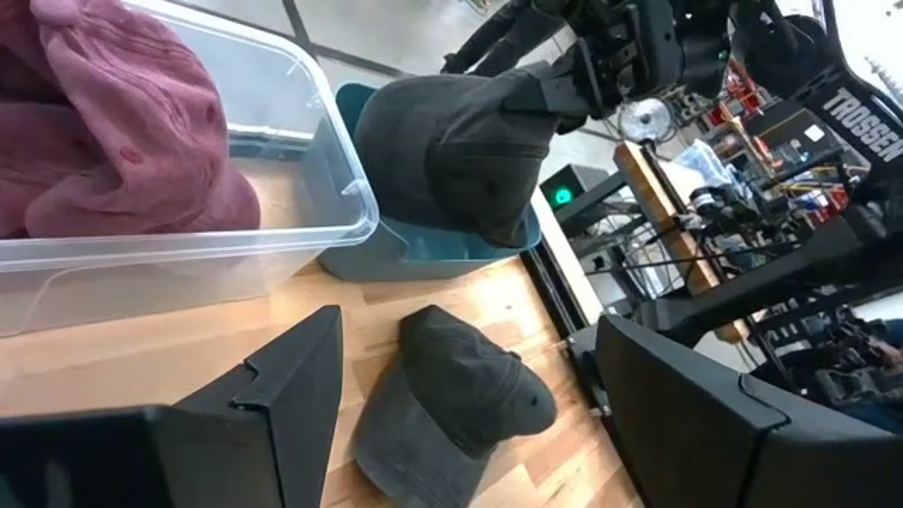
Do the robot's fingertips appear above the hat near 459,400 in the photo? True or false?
True.
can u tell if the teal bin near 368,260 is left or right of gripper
Aligning the TCP with the teal bin near 368,260 requires a shift to the left.
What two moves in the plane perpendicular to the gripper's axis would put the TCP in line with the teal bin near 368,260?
To center the teal bin near 368,260 on the tool axis, the gripper moves 9.6 cm to the left and 10.0 cm down.
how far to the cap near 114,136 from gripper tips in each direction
The move that takes the tool tip to the cap near 114,136, in its own frame, is 15.4 cm to the left, 3.8 cm up and 10.0 cm forward.
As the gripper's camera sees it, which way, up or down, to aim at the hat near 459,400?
Seen from the hand camera, aiming at the hat near 459,400 calls for a shift down.
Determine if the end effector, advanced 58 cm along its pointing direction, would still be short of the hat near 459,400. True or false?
False.
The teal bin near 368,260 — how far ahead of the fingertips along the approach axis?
The remaining forward travel before the fingers are even with the teal bin near 368,260 is 32.3 cm.
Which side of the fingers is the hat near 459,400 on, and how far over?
The horizontal offset in the image from the tool tip to the hat near 459,400 is 0.7 cm to the left.
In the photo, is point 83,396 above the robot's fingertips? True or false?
False.
